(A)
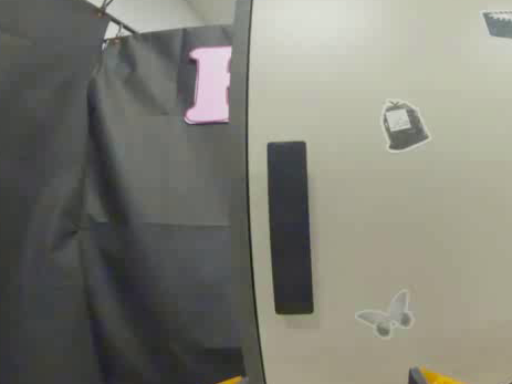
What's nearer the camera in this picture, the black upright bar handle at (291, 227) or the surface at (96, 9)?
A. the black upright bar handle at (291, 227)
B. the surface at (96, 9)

A.

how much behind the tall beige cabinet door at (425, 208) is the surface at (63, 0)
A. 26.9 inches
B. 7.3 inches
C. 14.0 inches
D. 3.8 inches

A.

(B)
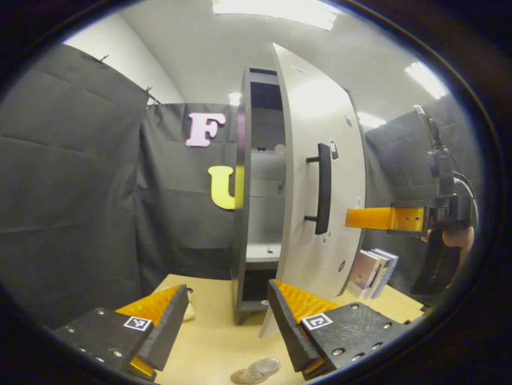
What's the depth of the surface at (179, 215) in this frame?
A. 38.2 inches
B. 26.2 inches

A.

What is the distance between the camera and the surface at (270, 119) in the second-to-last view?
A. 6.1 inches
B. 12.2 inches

B.

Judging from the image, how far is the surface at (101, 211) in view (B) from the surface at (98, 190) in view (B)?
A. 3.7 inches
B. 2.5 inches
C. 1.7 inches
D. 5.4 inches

D.

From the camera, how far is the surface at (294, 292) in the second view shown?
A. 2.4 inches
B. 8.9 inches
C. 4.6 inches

C.

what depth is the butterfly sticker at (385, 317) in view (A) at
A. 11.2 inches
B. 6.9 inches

A.

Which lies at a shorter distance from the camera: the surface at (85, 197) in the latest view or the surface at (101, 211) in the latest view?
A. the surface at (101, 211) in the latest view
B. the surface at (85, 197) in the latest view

B.

